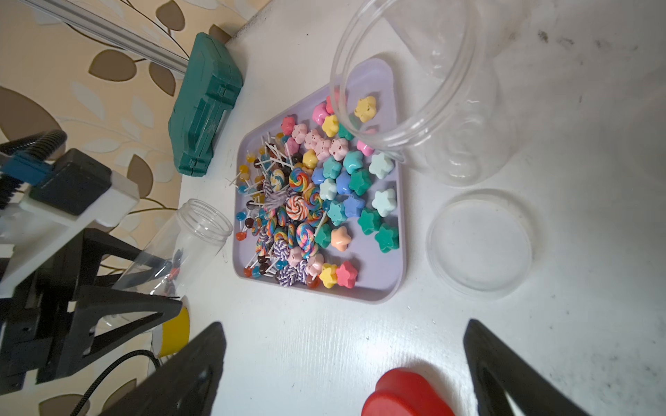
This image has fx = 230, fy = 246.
Input: Suppose the lid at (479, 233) was the goal and the gripper had been traveling to the left as the camera sees it. Has it overshot or stopped short?
1) overshot 2) stopped short
Output: 1
Input: Compared with panning left, does panning the camera right carry less or more chance of the lid blocking the middle of the view?
1) more 2) less
Output: 1
